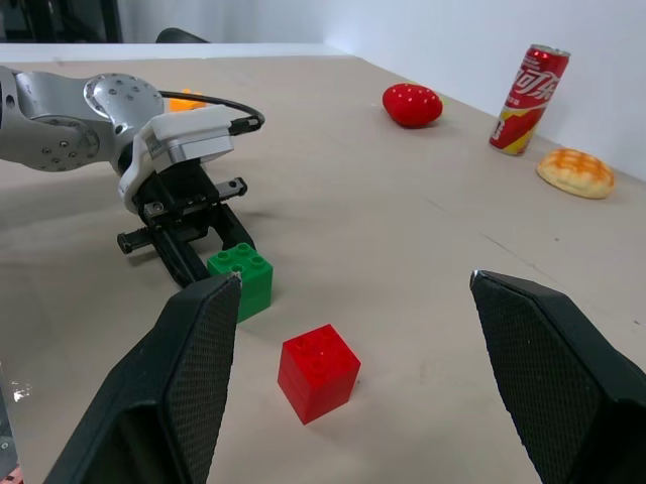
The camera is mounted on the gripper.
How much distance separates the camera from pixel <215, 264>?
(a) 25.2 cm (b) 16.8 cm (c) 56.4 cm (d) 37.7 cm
(a) 25.2 cm
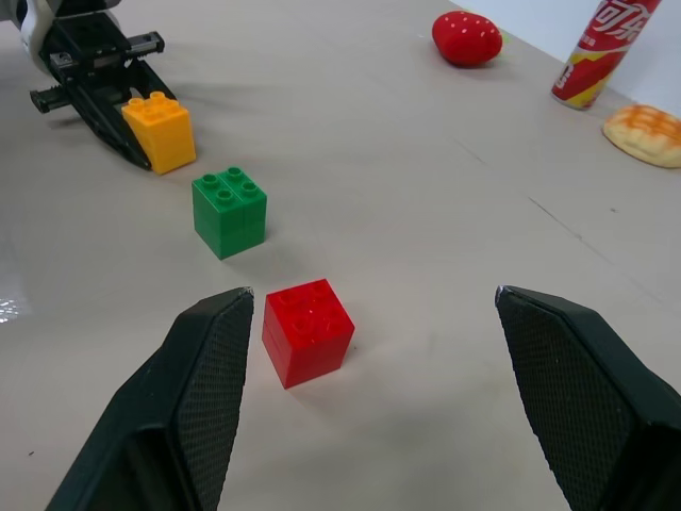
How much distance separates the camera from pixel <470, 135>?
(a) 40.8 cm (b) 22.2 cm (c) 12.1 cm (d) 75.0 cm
(a) 40.8 cm
